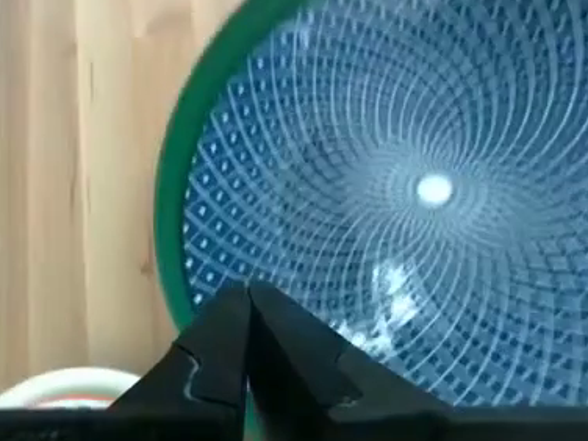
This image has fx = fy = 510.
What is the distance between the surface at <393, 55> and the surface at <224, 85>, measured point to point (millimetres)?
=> 84 mm or so.
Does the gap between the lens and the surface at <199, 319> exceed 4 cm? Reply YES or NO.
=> YES.
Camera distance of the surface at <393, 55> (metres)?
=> That's 0.246 m.
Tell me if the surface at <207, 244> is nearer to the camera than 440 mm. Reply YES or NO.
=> YES.
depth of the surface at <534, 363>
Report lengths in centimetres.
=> The camera is 19.6 cm from the surface at <534, 363>.
